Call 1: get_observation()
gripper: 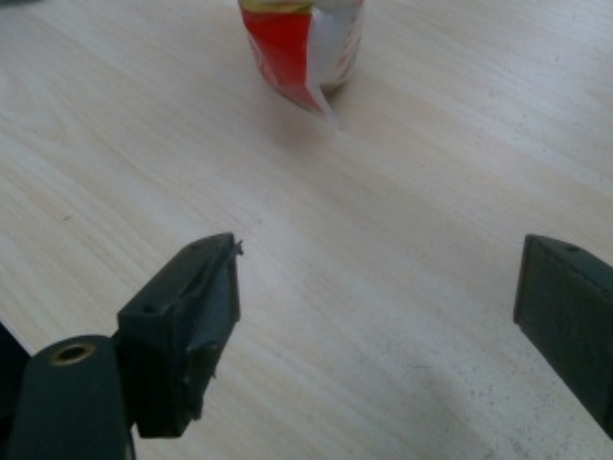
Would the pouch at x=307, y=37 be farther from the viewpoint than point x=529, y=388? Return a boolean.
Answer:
true
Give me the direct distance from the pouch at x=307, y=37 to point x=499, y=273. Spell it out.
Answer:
twelve centimetres
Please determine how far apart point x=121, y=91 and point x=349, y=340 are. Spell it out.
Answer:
seventeen centimetres
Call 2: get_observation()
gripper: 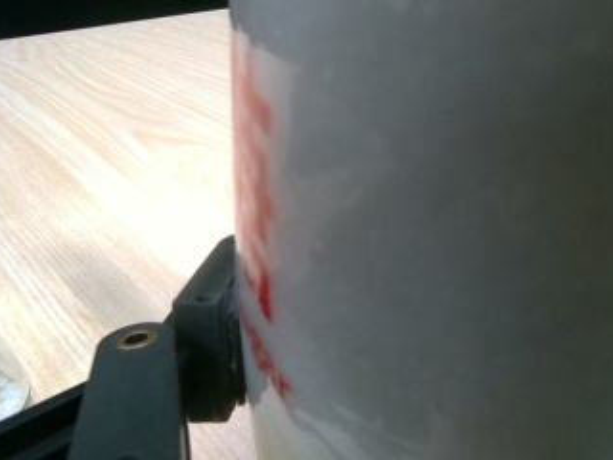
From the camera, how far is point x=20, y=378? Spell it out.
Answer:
fifteen centimetres
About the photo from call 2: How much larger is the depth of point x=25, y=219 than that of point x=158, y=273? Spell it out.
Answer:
three centimetres
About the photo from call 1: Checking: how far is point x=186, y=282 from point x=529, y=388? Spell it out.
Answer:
twelve centimetres
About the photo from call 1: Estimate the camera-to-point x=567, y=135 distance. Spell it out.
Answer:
nineteen centimetres
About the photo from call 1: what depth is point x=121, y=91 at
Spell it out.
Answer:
twenty-two centimetres
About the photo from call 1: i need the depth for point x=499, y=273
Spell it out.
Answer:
sixteen centimetres
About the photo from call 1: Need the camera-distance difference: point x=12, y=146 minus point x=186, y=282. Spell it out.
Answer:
thirteen centimetres
